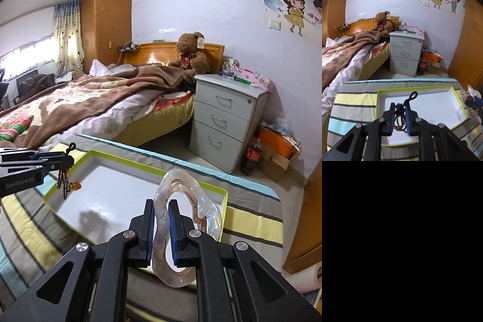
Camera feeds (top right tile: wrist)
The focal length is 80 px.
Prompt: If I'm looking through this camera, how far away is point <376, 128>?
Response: 0.060 m

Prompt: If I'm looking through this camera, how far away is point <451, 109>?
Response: 0.219 m

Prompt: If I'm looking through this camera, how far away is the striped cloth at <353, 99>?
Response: 0.211 m

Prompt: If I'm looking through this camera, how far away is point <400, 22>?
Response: 0.986 m

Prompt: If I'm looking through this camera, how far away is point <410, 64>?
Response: 0.984 m

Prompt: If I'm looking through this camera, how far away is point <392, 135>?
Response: 0.150 m

